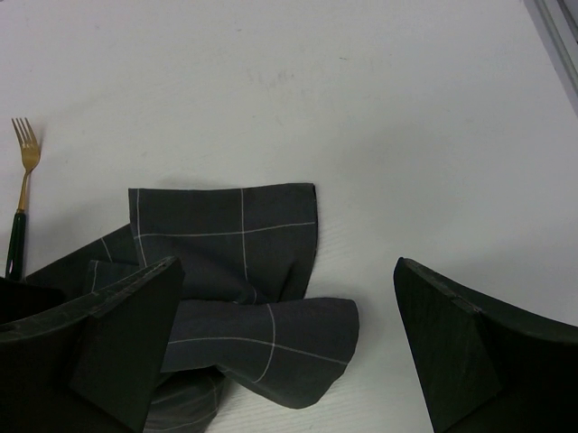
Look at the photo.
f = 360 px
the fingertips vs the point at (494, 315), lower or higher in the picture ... higher
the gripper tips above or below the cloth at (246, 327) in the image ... above
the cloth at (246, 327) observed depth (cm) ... 26
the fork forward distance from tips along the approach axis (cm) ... 25
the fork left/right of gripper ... left
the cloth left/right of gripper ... left
